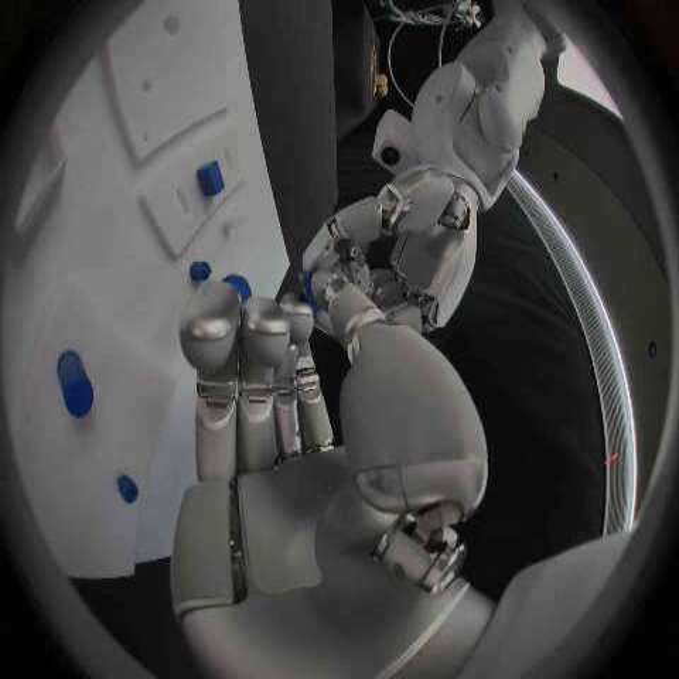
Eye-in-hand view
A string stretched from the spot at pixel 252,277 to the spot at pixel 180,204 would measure 5 in.
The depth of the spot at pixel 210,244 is 6 in.
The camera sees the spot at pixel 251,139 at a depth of 6 in.
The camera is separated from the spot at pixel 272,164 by 9 in.
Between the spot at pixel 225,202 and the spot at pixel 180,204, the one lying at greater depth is the spot at pixel 225,202.
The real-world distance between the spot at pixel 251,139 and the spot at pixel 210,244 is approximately 5 in.
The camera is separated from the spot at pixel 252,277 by 9 in.
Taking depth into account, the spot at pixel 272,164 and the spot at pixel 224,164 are 4 in apart.
